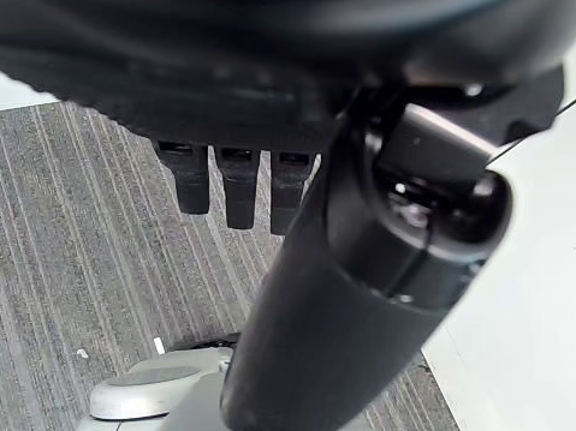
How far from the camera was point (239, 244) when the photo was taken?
67.0 centimetres

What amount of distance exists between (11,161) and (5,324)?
0.264m

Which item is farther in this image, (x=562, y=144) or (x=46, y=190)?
(x=46, y=190)

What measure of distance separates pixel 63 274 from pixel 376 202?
2.142 ft

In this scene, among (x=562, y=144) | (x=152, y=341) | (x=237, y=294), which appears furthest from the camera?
(x=237, y=294)

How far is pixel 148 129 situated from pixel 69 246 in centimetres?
62.3

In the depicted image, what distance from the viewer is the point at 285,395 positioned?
2.95 inches

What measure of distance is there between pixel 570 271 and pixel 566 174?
4.14 inches

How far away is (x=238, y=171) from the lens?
119 mm

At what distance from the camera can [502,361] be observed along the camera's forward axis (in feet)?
1.635

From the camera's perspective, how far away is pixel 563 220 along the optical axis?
1.172ft

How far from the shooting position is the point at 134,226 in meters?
0.635

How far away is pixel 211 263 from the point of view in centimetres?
64.5

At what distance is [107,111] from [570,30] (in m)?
0.072

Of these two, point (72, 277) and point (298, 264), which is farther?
point (72, 277)

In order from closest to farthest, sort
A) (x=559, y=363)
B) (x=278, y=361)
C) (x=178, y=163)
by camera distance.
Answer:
(x=278, y=361)
(x=178, y=163)
(x=559, y=363)

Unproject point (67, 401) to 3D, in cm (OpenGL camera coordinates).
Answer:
(-31.7, -26.9, -52.8)

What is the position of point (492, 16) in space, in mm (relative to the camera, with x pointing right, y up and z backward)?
(24, 24, -43)

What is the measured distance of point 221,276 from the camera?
2.105 feet

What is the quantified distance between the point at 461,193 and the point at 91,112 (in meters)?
0.765

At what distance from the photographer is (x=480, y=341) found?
528 mm

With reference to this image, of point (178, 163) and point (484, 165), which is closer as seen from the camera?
point (484, 165)

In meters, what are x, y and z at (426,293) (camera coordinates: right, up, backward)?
(0.020, -0.011, -0.050)
